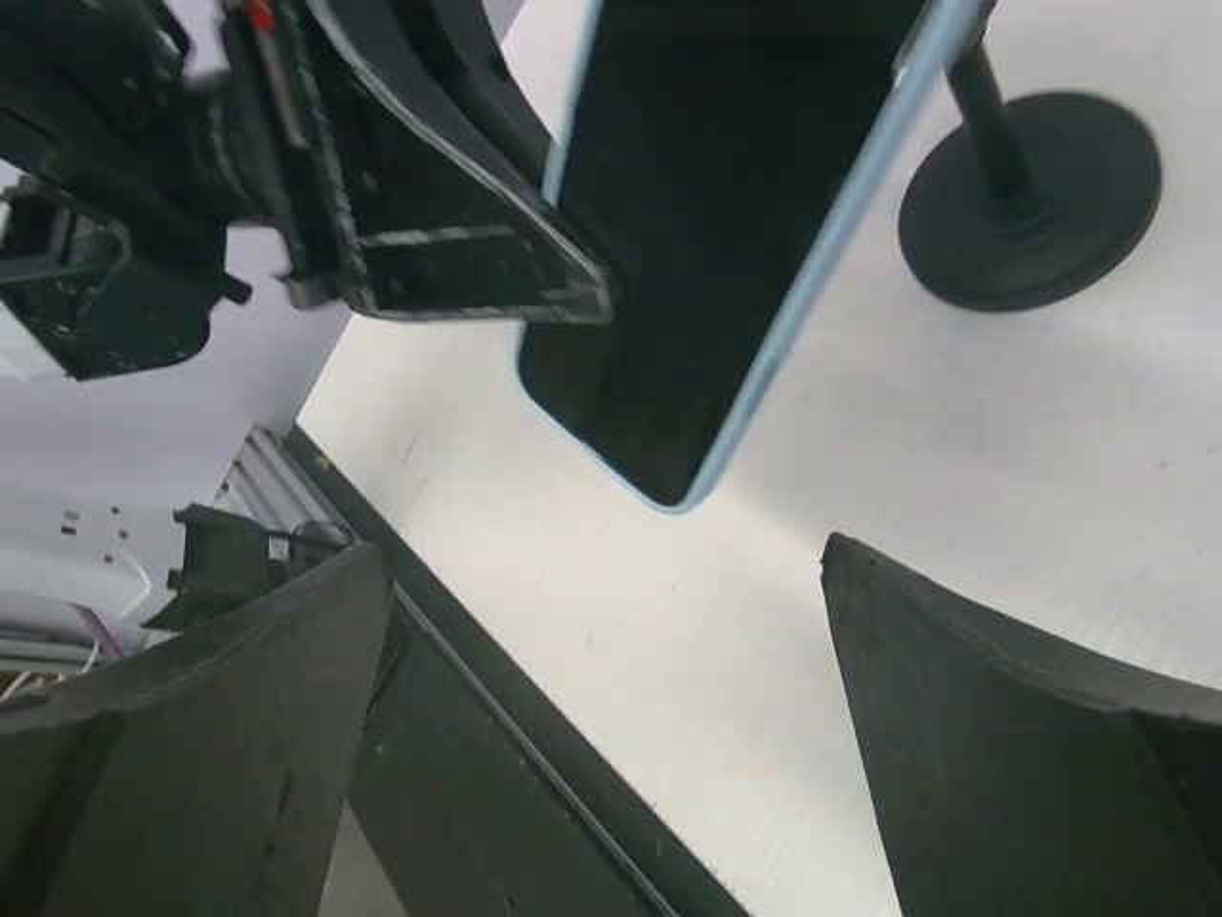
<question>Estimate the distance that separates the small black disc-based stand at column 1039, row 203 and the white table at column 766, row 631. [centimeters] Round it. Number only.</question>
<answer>24</answer>
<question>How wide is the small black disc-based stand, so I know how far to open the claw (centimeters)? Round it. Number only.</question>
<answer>11</answer>
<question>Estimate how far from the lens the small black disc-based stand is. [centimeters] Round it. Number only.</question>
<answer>34</answer>
